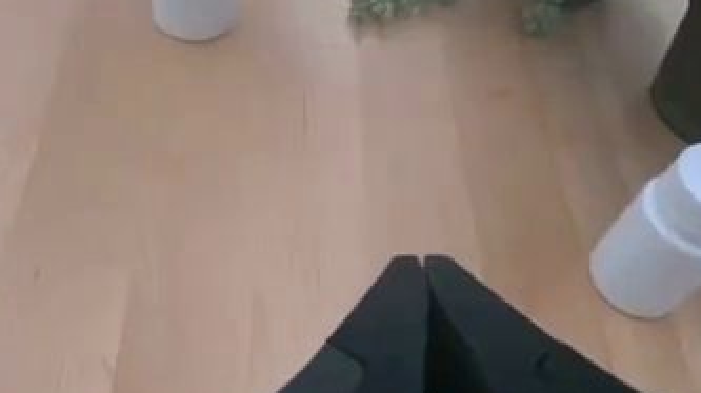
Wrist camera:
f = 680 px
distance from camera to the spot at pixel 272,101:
324mm
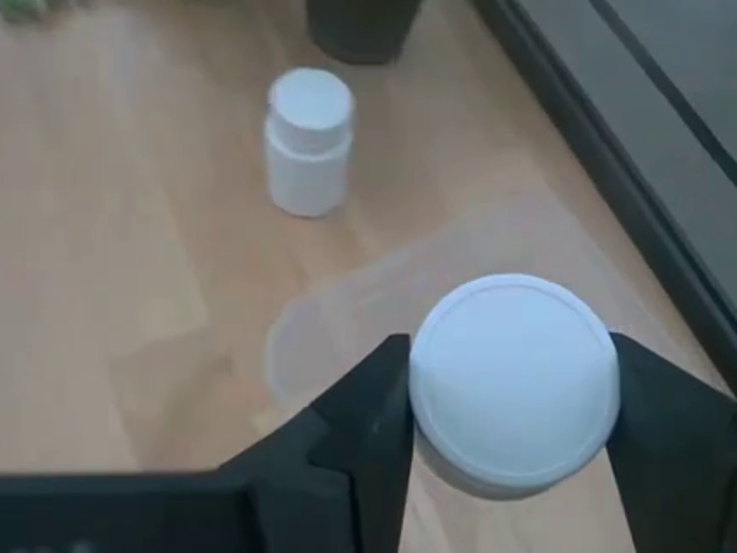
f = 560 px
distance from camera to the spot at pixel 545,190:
340mm
